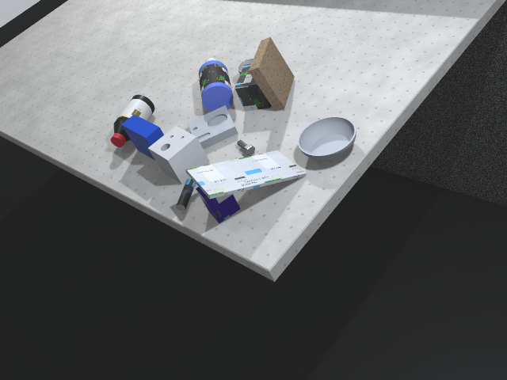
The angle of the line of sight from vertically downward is 49°.
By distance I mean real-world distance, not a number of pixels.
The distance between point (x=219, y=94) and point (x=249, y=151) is 0.184 m.
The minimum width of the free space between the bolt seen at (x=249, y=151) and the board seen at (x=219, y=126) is 0.042 m.
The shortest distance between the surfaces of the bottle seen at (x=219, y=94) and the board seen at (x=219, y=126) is 0.007 m.
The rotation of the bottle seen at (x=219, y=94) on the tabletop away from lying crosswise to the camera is 81°.
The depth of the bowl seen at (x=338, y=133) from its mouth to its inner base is 0.027 m.
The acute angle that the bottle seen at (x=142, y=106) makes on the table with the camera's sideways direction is 70°.
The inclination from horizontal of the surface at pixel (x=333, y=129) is 49°.
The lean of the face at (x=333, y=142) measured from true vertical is 90°.
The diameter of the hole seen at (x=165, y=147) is 0.020 m.
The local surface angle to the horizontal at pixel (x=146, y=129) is 0°.
